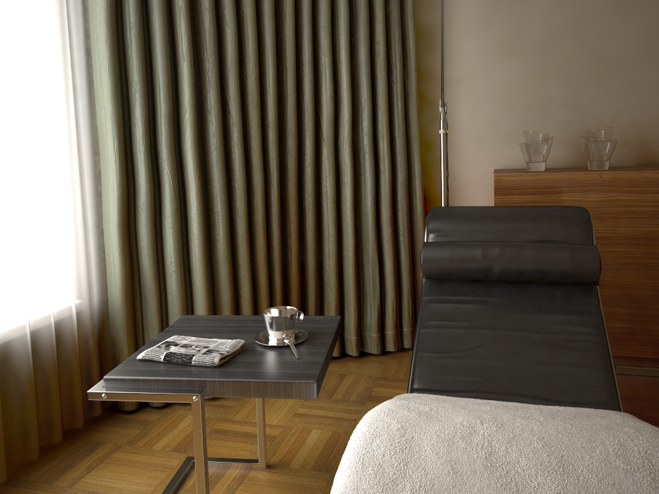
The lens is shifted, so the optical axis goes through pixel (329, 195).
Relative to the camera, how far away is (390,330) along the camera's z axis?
9.24 ft

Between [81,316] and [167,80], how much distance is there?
3.17 feet

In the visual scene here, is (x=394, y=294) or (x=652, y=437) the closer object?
(x=652, y=437)

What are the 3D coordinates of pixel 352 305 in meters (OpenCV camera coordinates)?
(0.11, 0.53, 2.76)

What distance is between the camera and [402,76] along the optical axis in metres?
2.80

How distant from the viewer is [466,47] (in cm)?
297

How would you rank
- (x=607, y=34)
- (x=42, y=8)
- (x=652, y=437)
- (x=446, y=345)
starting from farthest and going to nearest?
1. (x=607, y=34)
2. (x=42, y=8)
3. (x=446, y=345)
4. (x=652, y=437)

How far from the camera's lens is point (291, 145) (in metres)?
2.58

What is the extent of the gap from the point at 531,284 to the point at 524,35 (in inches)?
59.7

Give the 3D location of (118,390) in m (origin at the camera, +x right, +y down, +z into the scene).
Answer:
(-0.50, 0.46, 1.34)

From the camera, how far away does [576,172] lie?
247 centimetres

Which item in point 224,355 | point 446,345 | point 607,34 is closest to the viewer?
point 224,355

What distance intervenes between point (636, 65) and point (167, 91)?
2.20 metres

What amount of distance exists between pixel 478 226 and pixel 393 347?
1.03 metres

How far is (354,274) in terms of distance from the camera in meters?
2.75

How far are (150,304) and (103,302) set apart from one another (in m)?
0.18

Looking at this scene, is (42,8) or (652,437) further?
(42,8)

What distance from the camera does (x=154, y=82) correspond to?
2.25m

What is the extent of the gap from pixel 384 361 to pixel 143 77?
1693 mm

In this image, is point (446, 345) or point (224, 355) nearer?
point (224, 355)

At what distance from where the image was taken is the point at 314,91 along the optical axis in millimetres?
2696

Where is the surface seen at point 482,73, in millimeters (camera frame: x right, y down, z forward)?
(800, -640, 2961)

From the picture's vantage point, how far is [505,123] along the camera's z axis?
295cm
